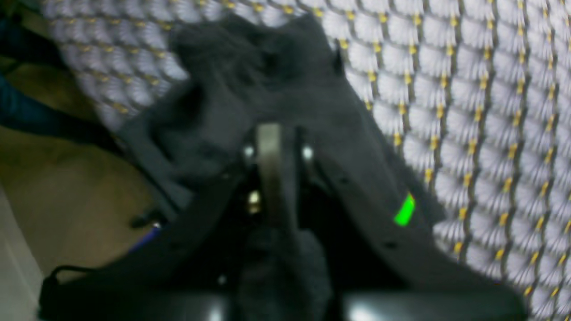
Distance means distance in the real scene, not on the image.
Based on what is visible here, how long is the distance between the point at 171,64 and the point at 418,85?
0.215m

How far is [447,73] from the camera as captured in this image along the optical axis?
19.1 cm

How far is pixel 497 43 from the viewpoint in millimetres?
190

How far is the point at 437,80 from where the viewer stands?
192 mm

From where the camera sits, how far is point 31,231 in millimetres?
1040

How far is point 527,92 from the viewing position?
18.5cm

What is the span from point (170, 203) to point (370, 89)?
0.594 ft

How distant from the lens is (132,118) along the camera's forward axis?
0.206 meters

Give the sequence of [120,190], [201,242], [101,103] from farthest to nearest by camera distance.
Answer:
[120,190] → [101,103] → [201,242]

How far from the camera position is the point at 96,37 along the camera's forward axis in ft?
0.771

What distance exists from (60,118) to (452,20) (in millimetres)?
1072

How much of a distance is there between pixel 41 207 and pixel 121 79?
1251mm

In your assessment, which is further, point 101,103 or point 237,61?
point 101,103

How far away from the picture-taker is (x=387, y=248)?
0.184 ft

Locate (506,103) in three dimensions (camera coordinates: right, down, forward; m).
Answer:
(0.169, -0.044, 0.186)

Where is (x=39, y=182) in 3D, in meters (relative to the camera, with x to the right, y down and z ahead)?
(-1.083, 0.093, 1.057)

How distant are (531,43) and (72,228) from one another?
143.3 cm

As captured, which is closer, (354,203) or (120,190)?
(354,203)

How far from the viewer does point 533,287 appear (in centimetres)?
17.5

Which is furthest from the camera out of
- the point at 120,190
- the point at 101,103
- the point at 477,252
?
the point at 120,190

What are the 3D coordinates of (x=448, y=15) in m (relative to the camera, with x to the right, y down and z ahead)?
(0.131, -0.118, 0.196)

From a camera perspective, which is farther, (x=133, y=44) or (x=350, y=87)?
(x=133, y=44)
